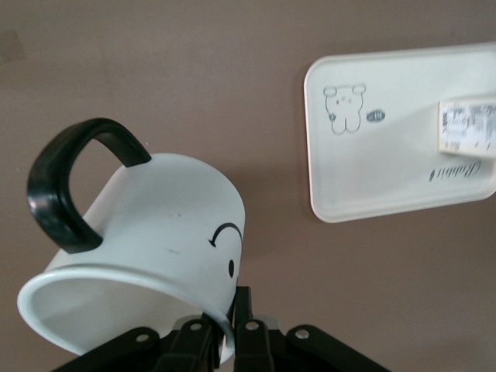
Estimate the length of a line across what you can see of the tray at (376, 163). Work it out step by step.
True span: about 22.4 cm
Opposite edges: (397, 51), (410, 210)
Span in the image = sqrt((410 - 397)^2 + (210 - 51)^2) = 160 px
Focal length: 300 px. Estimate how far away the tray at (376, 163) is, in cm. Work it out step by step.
Distance = focal length * true span / span in the image = 300 * 22.4 / 160 = 42.0 cm
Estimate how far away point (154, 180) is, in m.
0.138
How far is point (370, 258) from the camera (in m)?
0.458
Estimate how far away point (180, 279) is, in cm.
10.5
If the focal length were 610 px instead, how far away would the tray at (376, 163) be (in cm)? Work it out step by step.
Distance = focal length * true span / span in the image = 610 * 22.4 / 160 = 85.4 cm
